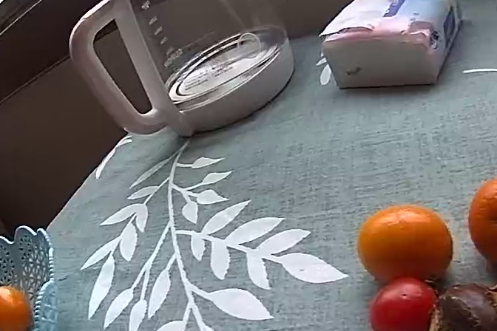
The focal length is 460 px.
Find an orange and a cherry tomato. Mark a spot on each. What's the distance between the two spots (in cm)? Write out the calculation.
Orange: pixel (403, 241), depth ~ 18.9 cm
Cherry tomato: pixel (399, 311), depth ~ 17.3 cm
Gap across the image ~ 2.8 cm
Depth gap = 18.9 - 17.3 = 1.6 cm
Distance = sqrt(gap across the image**2 + depth gap**2) = sqrt(2.8**2 + 1.6**2) = 3.2 cm
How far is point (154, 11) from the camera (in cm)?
36.9
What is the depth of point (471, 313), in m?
0.141
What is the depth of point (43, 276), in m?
0.313
